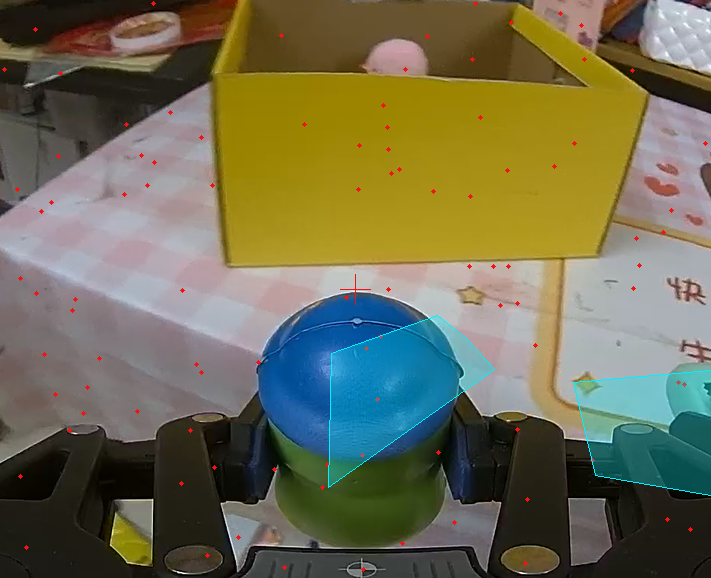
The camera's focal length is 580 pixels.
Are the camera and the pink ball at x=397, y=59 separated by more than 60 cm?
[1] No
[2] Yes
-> 1
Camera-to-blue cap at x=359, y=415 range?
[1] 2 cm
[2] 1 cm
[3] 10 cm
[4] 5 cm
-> 3
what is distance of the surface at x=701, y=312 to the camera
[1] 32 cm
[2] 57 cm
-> 1
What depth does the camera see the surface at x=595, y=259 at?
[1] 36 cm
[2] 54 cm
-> 1
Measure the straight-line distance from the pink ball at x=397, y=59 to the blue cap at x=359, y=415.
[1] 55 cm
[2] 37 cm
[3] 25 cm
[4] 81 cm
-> 2
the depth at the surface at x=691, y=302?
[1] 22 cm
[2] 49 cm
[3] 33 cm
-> 3
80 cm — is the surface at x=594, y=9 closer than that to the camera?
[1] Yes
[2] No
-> 1
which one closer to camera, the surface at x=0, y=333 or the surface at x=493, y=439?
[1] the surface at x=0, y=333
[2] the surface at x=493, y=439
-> 2
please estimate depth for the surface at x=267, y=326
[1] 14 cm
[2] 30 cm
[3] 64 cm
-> 2
